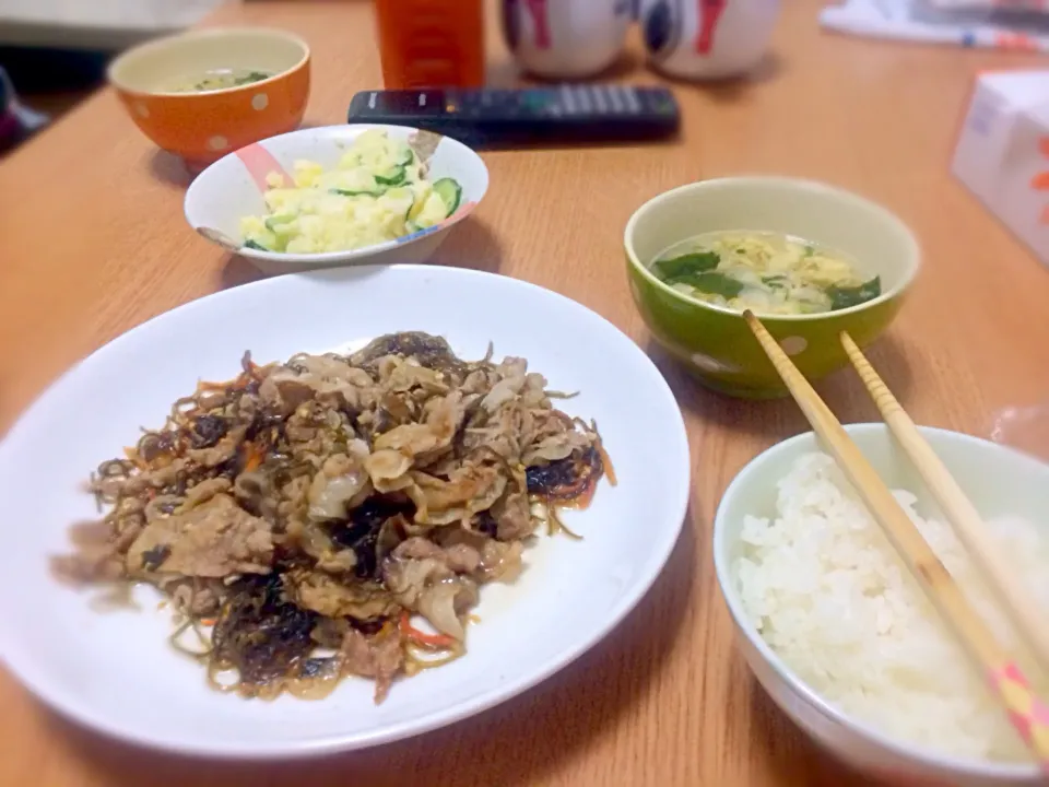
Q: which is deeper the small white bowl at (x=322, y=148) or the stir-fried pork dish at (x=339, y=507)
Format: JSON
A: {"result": "small white bowl"}
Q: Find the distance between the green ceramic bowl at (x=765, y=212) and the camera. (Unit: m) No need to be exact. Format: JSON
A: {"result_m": 0.50}
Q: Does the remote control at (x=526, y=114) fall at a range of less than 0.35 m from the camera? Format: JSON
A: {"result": false}
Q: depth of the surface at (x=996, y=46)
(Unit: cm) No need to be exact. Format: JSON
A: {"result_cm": 80}
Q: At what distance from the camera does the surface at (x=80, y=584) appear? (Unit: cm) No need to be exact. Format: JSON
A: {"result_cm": 39}
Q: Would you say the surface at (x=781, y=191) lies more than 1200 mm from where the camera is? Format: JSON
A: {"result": false}
